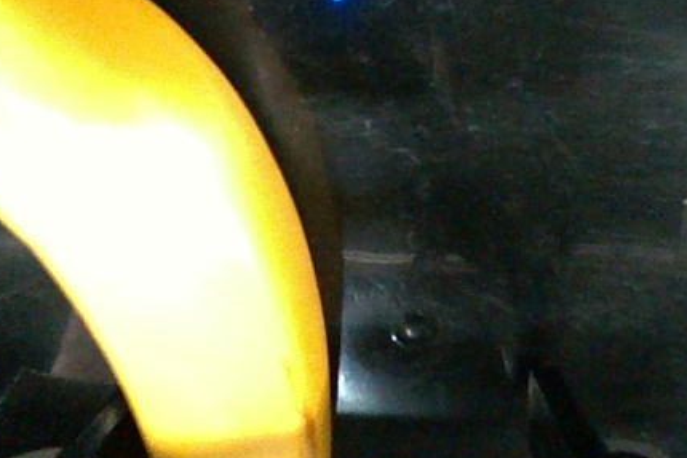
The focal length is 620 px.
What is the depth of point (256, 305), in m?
0.10
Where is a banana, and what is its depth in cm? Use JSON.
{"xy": [114, 224], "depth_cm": 9.4}
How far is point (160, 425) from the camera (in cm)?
10.9
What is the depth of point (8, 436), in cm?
14.1
